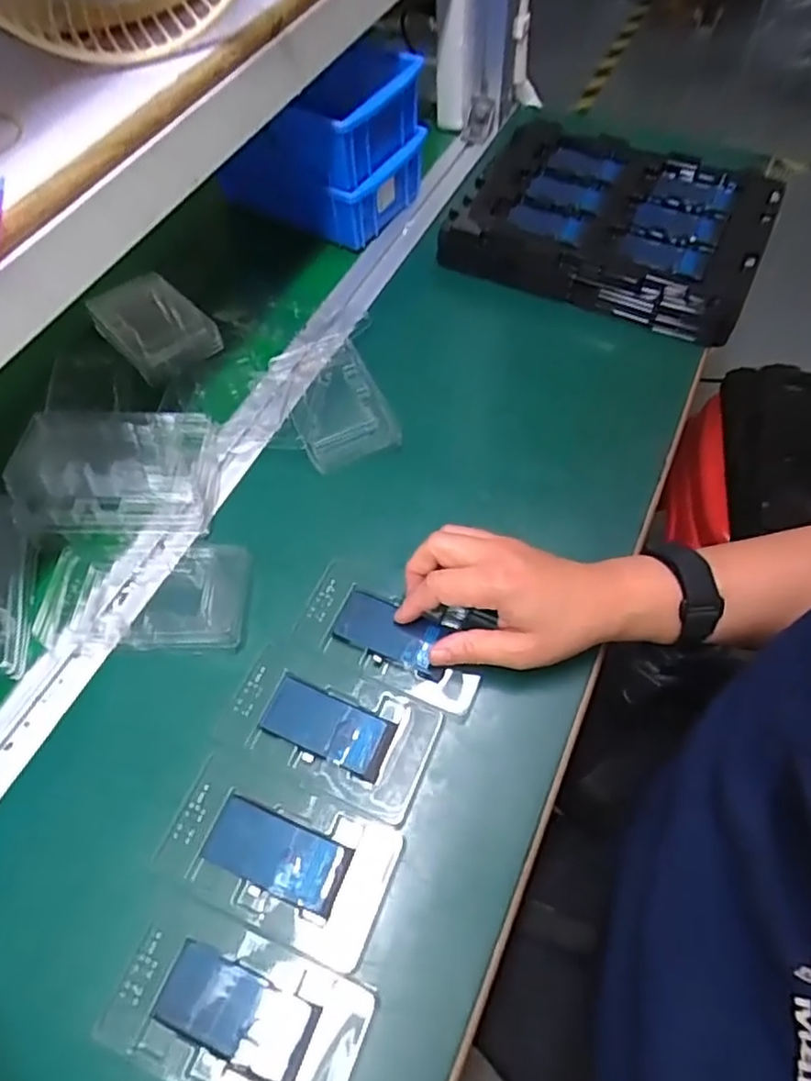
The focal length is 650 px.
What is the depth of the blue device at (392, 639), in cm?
43.1
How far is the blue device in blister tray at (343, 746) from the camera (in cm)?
39.7
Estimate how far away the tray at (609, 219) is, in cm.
63.0
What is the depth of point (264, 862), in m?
0.358
